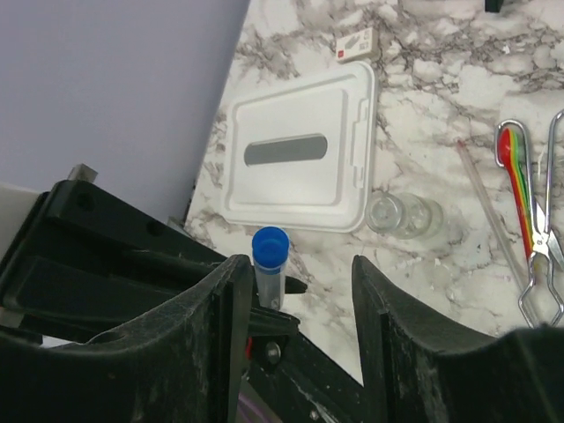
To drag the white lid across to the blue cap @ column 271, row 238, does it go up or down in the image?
Down
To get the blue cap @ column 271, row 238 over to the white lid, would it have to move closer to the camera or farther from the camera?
Farther
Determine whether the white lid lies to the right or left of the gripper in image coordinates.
Left
